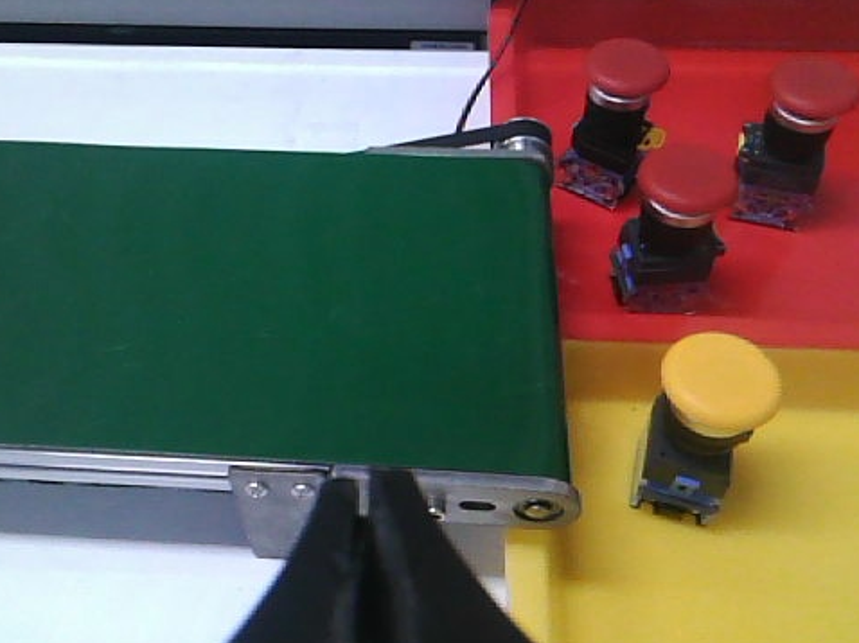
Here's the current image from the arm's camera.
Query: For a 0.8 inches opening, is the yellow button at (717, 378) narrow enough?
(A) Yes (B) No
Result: (B) No
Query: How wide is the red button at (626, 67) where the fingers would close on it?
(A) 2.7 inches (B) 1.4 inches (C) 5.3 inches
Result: (B) 1.4 inches
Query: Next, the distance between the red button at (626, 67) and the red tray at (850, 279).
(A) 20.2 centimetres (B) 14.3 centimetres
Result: (B) 14.3 centimetres
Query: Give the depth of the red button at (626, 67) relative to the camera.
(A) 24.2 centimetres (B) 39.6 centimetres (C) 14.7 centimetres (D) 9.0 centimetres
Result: (B) 39.6 centimetres
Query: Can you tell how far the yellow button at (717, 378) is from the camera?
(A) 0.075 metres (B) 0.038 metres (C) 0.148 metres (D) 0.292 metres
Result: (D) 0.292 metres
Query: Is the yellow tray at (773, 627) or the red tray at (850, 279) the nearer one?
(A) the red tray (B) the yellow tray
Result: (B) the yellow tray
